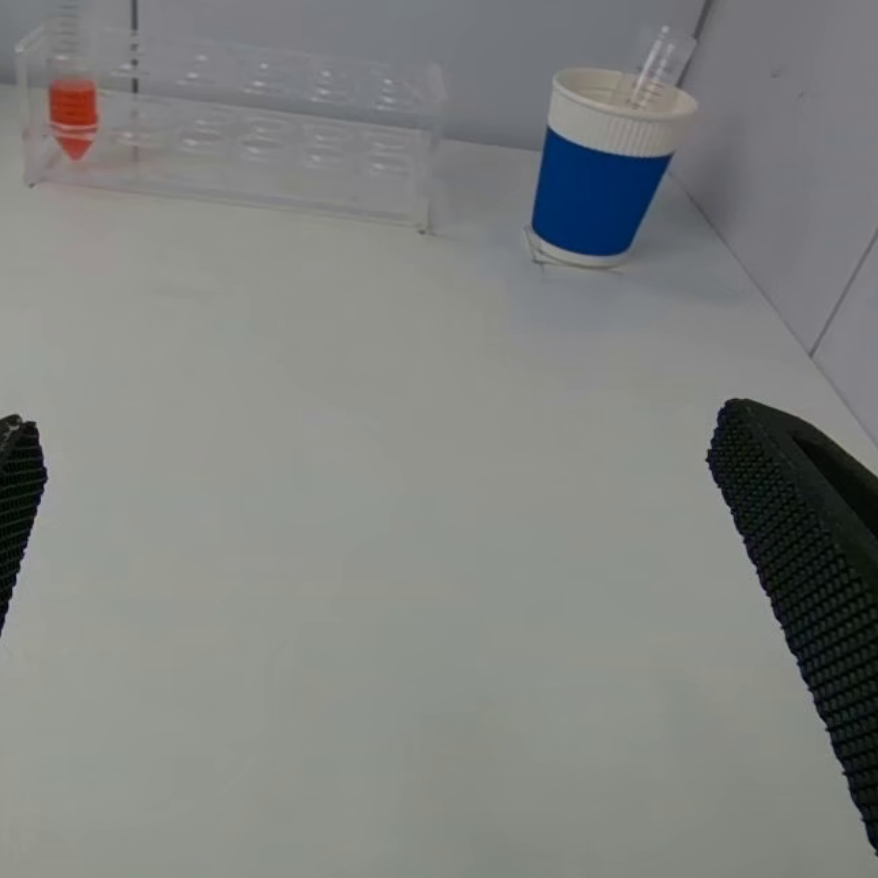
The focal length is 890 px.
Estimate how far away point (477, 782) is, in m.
0.24
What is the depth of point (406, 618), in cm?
28.4
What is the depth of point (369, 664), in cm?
26.8
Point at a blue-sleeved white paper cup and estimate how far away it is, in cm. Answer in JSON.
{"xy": [607, 139], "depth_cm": 45.2}
